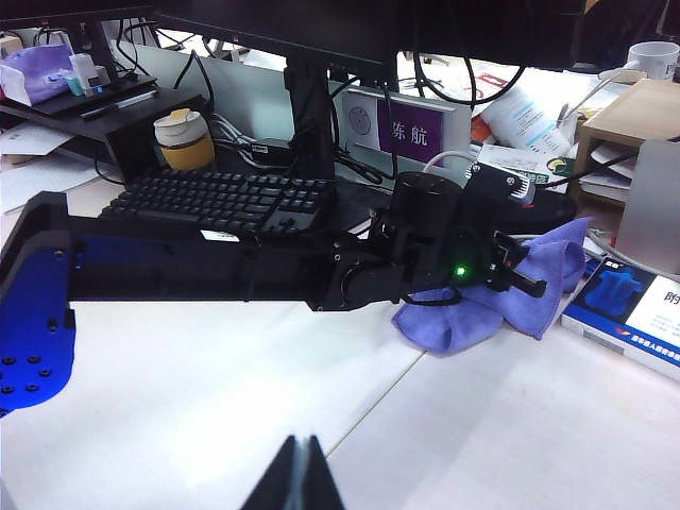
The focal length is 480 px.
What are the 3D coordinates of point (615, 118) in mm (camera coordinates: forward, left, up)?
(599, -332, 166)

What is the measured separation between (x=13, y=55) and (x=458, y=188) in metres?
0.89

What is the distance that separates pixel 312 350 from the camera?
1.719 ft

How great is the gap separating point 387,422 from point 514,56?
1.590 feet

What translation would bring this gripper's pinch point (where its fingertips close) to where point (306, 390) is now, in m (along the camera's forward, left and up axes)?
(0.386, 0.030, -0.099)

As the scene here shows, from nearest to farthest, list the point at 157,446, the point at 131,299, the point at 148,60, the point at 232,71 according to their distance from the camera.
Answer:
the point at 131,299 → the point at 157,446 → the point at 232,71 → the point at 148,60

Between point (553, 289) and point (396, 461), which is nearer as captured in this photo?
point (396, 461)

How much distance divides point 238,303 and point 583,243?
432 millimetres

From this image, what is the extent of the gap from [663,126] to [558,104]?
0.17 m

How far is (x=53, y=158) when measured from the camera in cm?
99.8

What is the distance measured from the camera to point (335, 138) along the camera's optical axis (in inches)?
28.84

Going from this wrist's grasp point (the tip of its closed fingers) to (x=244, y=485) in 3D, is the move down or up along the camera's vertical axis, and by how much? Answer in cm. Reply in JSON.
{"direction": "down", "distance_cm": 15.8}

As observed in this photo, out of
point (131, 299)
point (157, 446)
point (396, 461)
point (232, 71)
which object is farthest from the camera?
point (232, 71)

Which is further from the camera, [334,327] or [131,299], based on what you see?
[334,327]

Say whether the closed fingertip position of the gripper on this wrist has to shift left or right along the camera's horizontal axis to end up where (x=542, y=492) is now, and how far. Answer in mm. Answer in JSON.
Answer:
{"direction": "right", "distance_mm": 162}

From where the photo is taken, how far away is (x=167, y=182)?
779mm

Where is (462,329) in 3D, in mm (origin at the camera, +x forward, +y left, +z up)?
(501, -121, -79)

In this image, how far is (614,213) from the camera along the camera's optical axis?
0.62 m

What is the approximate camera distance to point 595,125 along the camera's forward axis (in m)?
0.59

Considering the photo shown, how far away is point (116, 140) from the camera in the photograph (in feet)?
2.58

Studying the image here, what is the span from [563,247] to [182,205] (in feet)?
1.73

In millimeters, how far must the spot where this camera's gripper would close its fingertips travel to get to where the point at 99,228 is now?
260

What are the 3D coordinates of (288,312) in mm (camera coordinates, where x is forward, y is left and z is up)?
(575, 69, -71)

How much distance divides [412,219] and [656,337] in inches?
10.32

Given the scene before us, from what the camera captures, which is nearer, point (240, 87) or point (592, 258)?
point (592, 258)

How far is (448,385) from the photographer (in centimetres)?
47.0

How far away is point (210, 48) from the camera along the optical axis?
103.8 centimetres
